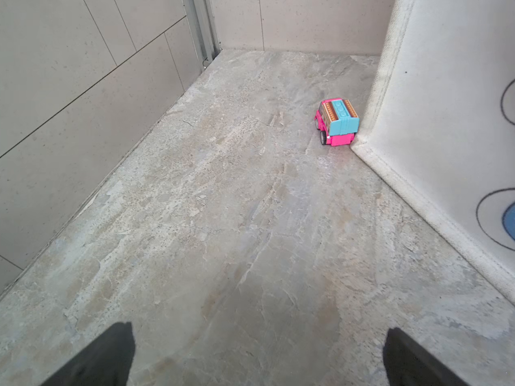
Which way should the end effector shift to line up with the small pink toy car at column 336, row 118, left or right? right
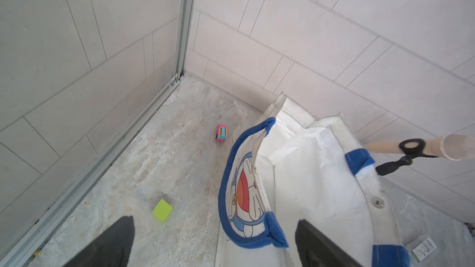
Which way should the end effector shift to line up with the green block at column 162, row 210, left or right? left
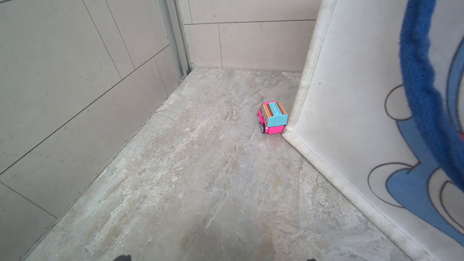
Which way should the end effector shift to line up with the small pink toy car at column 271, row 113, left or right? right
